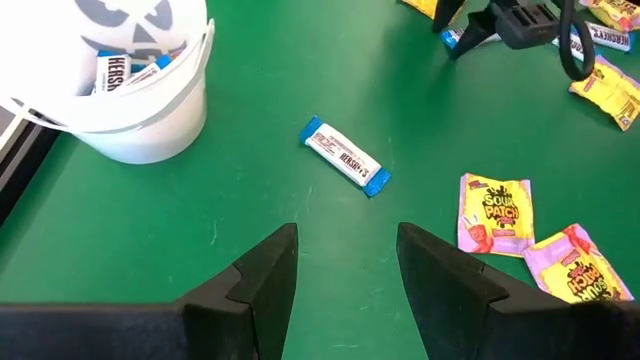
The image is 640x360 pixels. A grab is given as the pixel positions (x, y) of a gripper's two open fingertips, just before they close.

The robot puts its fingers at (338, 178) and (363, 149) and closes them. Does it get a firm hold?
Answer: Yes

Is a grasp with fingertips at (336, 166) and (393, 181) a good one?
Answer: No

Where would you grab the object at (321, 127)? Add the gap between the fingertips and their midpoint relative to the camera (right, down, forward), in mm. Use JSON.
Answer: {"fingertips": [[327, 174], [357, 140]], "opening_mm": 51, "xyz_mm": [20, -25, 318]}

